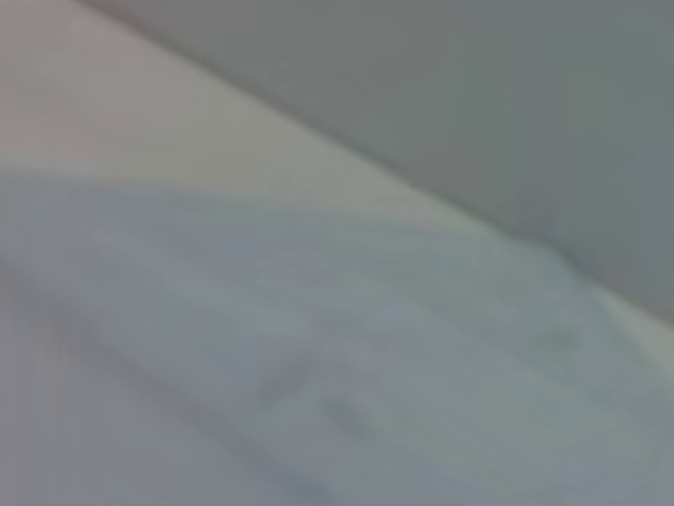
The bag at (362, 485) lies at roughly 13.9 in from the camera.
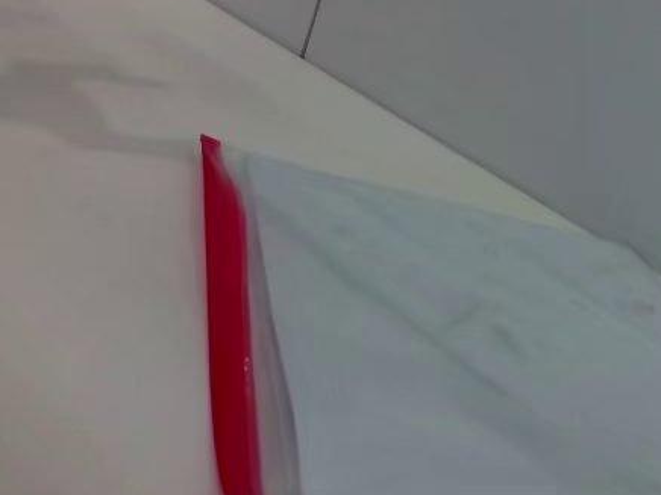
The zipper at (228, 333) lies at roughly 11.6 in from the camera.
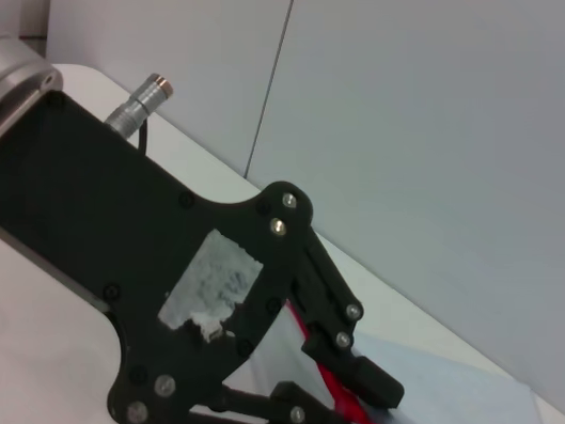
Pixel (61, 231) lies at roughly 7.0 in from the camera.
